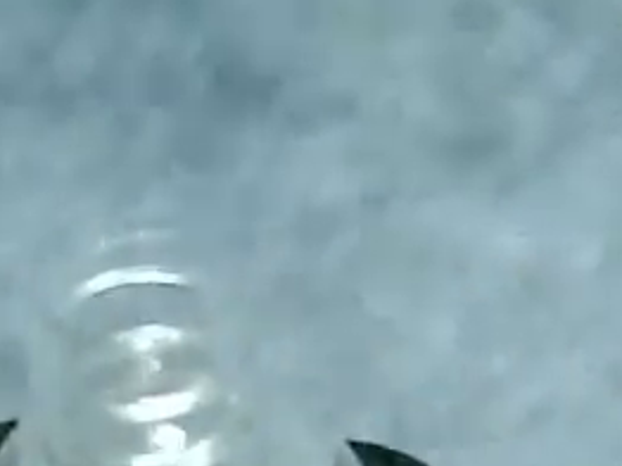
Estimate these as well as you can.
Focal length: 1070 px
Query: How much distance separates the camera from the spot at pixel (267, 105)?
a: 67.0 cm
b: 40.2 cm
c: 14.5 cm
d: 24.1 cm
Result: c
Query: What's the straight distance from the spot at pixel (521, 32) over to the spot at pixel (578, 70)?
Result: 1.0 cm
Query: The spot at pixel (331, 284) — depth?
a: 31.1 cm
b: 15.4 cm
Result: b
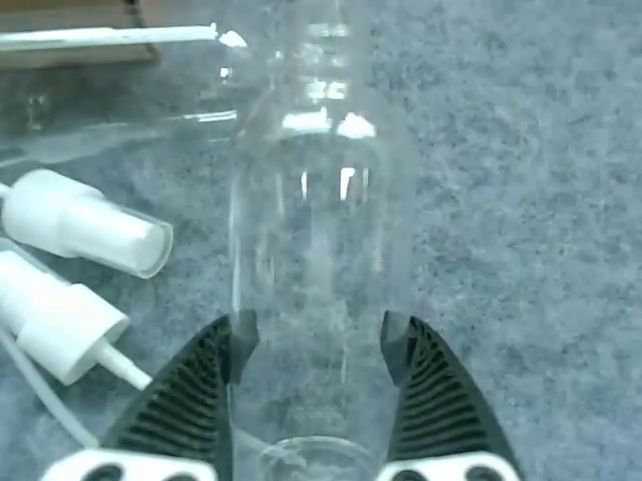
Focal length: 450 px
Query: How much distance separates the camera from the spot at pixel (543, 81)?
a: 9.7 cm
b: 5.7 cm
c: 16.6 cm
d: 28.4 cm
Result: c
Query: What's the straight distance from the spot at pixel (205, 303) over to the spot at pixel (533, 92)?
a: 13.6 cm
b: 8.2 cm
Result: a
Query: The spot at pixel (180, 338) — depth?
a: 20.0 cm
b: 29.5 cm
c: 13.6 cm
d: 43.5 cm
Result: c
